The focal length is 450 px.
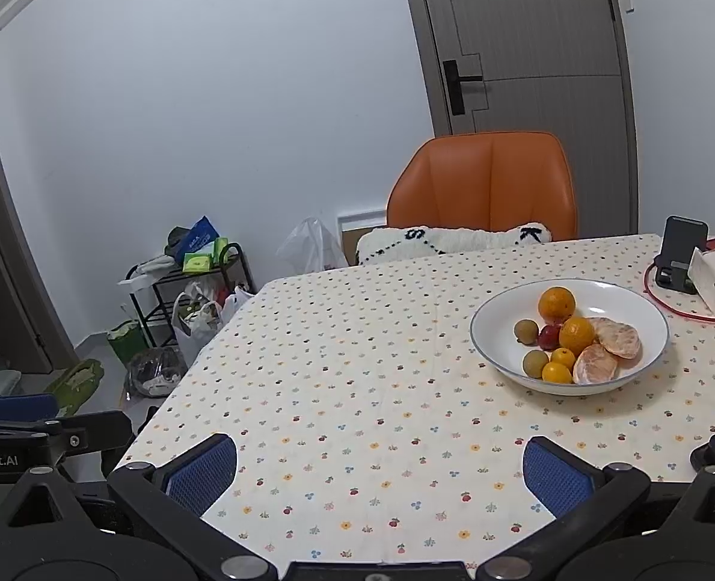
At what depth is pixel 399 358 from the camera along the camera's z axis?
0.497 meters

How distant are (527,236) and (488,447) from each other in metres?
0.642

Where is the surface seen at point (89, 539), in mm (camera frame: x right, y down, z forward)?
(-43, 38, 53)

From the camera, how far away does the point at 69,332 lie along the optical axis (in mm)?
2498

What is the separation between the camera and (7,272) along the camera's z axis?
7.442ft

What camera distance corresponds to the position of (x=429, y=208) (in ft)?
3.571

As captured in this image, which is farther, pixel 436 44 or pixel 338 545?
pixel 436 44

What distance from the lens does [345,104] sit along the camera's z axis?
6.016ft

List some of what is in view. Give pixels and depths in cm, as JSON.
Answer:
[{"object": "upright phone stand", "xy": [680, 255], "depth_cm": 49.6}, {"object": "flower-dotted tablecloth", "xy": [353, 390], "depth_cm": 46.1}, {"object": "small red fruit", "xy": [548, 335], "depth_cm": 42.9}, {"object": "small tangerine", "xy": [556, 372], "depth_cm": 37.0}, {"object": "large orange", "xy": [556, 302], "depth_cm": 45.7}, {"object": "white oval bowl", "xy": [491, 330], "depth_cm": 46.3}]

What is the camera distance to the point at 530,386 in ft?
1.220

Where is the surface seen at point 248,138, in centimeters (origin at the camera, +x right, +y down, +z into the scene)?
(-50.7, -71.1, 195.8)

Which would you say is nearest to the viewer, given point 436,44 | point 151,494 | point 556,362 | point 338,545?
point 151,494

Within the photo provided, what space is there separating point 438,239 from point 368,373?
586 mm

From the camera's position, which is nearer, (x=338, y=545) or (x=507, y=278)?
(x=338, y=545)

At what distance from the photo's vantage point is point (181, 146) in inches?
79.50

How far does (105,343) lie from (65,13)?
6.840 feet

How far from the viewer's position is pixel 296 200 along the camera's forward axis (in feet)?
6.744

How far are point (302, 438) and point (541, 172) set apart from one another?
78.1 cm
